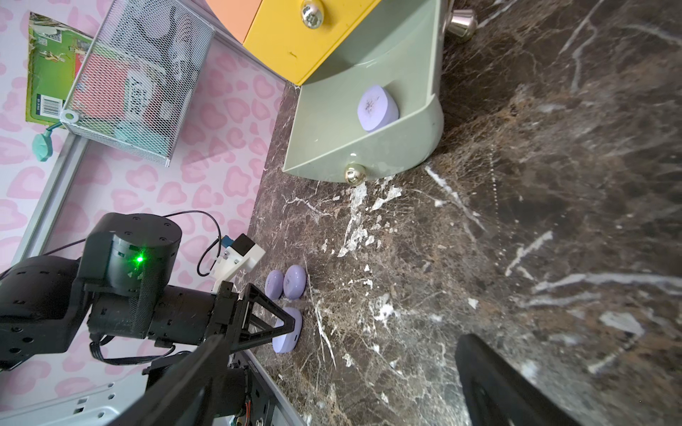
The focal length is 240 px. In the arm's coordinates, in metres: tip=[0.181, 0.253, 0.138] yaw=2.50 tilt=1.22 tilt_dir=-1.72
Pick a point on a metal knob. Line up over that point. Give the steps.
Metal knob: at (316, 16)
Spot straight below the gripper: (488, 354)
Offset right in the picture ≈ -0.013 m
Offset up in the picture ≈ 0.250 m
Picture right, in the arm's axes = (cos(yaw), sin(yaw)) = (cos(2.50), sin(2.50)) = (-0.801, 0.598)
Picture up, in the arm's axes = (-sin(yaw), cos(yaw)) = (-0.598, -0.801)
Move = offset right × picture right + offset up × picture up = -0.013 × (-0.801, 0.598) + 0.250 × (-0.598, -0.801) = (-0.139, -0.208) m
Target = tip + move = (0.181, 0.253) + (-0.139, -0.208) = (0.042, 0.045) m
Distance to move = √((-0.139)² + (-0.208)²) = 0.250 m
Lined up already (within 0.02 m)? 0.250 ≥ 0.02, so no
